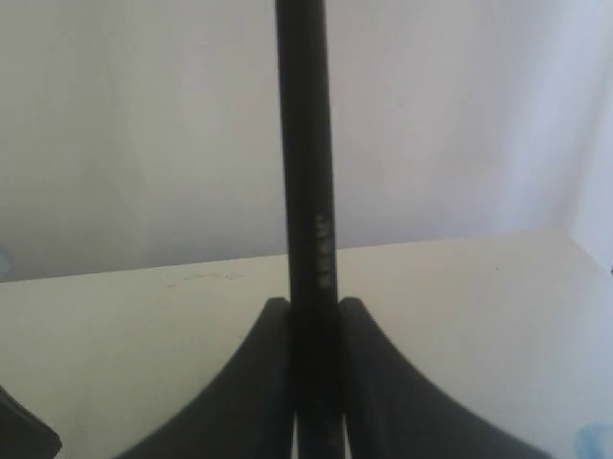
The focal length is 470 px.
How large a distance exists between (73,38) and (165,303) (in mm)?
308

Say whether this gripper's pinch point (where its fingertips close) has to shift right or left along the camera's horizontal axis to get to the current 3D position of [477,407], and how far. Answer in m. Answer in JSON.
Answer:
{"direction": "right", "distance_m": 0.149}

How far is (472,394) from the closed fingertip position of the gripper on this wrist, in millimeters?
370

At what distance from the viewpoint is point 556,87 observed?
617 mm

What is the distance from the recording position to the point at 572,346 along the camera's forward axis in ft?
1.564

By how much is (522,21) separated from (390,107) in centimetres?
18.1

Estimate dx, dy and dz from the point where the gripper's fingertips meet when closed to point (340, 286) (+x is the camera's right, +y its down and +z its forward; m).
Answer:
(0.040, 0.059, 0.443)

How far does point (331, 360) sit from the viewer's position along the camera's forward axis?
10.1 centimetres

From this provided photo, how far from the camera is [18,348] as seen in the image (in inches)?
19.30

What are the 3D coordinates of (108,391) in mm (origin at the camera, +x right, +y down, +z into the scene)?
(-182, 169, 440)

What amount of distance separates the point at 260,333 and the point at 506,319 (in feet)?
1.564

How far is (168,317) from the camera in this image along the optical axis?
0.523 meters

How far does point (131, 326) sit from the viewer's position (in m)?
0.514

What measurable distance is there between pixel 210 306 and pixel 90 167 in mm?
235

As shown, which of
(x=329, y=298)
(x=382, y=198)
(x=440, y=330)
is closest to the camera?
(x=329, y=298)

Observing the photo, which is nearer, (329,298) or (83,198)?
(329,298)

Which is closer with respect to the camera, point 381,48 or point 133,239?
point 381,48

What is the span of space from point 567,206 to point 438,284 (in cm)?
29.7

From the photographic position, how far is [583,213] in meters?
0.725

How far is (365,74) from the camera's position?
578 mm

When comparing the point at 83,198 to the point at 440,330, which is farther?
the point at 83,198

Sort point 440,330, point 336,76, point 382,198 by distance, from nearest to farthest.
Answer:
point 440,330 < point 336,76 < point 382,198

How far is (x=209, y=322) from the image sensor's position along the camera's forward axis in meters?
0.516

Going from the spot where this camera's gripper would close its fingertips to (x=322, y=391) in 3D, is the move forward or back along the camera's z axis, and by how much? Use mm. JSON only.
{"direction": "back", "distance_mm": 20}

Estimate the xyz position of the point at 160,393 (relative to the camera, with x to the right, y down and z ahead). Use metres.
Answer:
(-0.133, 0.170, 0.437)

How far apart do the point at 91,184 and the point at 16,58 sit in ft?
0.536

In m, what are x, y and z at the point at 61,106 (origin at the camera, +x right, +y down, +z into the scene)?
(-0.282, -0.119, 0.551)
